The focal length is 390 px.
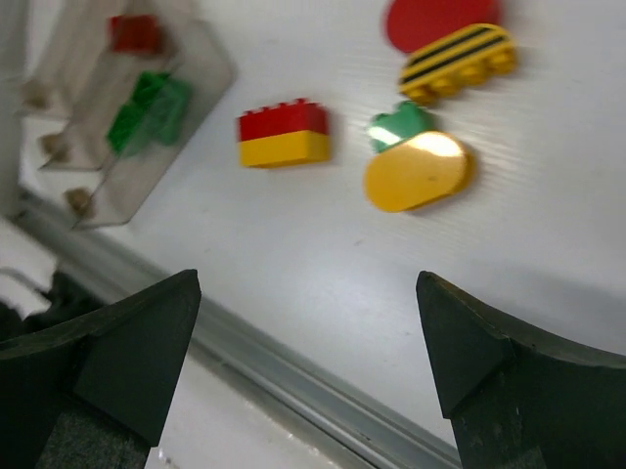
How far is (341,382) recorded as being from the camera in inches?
12.04

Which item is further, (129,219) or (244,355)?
(129,219)

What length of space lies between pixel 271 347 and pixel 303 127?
19.4 centimetres

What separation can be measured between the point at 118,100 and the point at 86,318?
40.3cm

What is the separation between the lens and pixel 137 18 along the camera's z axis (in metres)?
0.357

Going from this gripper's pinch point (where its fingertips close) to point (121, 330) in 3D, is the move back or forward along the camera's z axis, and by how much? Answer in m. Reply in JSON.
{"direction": "back", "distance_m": 0.056}

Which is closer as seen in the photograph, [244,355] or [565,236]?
[565,236]

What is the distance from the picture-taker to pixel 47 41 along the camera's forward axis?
1.472 feet

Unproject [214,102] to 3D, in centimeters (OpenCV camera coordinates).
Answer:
(-9.6, -11.7, 34.3)

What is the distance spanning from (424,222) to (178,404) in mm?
328

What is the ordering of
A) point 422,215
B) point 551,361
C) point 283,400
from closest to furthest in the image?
point 551,361 → point 422,215 → point 283,400

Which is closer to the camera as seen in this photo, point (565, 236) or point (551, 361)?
point (551, 361)

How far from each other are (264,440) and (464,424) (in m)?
0.291

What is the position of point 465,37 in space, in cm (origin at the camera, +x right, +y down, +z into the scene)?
(7.7, -10.5, 20.5)

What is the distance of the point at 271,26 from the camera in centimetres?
30.8

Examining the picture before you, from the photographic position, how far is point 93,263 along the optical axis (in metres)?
0.501

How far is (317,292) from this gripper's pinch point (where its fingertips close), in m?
0.160

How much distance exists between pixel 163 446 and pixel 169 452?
0.035 feet

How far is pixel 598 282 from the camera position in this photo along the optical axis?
8.20 inches

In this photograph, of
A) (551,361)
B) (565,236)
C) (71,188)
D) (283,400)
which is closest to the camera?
(551,361)

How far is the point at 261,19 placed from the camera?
312 millimetres

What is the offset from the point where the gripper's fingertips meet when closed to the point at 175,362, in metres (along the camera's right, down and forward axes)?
(-0.042, 0.024, -0.023)

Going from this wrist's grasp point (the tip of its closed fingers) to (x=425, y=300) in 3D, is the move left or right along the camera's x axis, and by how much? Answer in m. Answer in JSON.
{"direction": "right", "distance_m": 0.043}

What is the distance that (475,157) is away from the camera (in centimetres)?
23.6

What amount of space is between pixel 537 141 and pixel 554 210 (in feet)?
0.134

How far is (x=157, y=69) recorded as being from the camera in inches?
15.03

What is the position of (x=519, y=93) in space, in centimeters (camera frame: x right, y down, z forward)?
(11.5, -8.0, 22.0)
